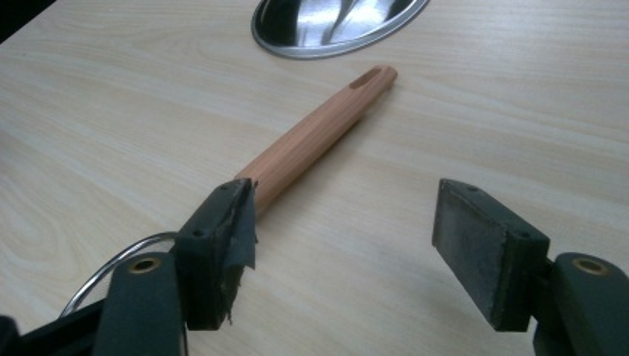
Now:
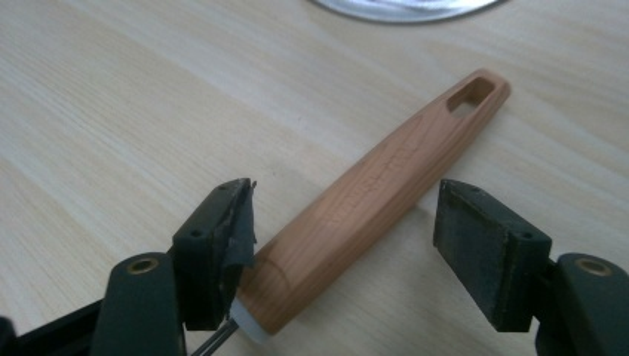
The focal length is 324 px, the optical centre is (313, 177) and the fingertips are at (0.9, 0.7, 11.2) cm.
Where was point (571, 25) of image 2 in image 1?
[440, 34]
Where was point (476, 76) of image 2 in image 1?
[375, 70]
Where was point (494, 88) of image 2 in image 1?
[381, 70]
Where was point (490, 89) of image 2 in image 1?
[378, 72]
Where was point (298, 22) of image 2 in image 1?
[270, 69]
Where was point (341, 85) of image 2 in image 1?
[297, 97]
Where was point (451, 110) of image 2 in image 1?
[354, 88]
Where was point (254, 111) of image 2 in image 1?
[242, 122]
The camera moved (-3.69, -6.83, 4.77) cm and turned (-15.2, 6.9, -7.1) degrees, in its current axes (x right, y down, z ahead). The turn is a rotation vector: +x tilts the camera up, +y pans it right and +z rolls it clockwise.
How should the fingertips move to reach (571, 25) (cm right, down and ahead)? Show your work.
In image 1: (440, 34)
Lens distortion: small
Without the rotation = (440, 34) rotated by (15.2, -6.9, 7.1) degrees = (437, -57)
Shift in x = 437 - 571 = -134 px
Pixels from centre = 437 - 313 = 124 px
Depth = (focal length * move right - pixels from centre * move ahead) / shift = (324 * (-3.69) - 124 * 4.77) / (-134) = (-1195.56 - 591.48) / (-134) = -1787.04 / (-134) = 13.3 cm
Right of the camera: about 10.7 cm
Down from the camera: about -6.4 cm
From the fingertips = (right, down, depth) - fingertips = (10.7, -6.4, 13.3) - (0.9, 0.7, 11.2) = (9.8, -7.1, 2.1) cm
Between the fingers? no
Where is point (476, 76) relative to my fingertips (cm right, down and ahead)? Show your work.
In image 1: (375, 70)
Lens distortion: small
Without the rotation = (375, 70) rotated by (15.2, -6.9, 7.1) degrees = (360, -26)
Shift in x = 360 - 476 = -116 px
Pixels from centre = 360 - 313 = 47 px
Depth = (focal length * move right - pixels from centre * move ahead) / shift = (324 * (-3.69) - 47 * 4.77) / (-116) = (-1195.56 - 224.19) / (-116) = -1419.75 / (-116) = 12.2 cm
Right of the camera = (x - centre x) * depth / focal length = (476 - 313) * 12.2 / 324 = 6.1 cm
Down from the camera = (y - centre y) * depth / focal length = (76 - 177) * 12.2 / 324 = -3.8 cm
From the fingertips = (right, down, depth) - fingertips = (6.1, -3.8, 12.2) - (0.9, 0.7, 11.2) = (5.2, -4.5, 1.0) cm
Between the fingers? no
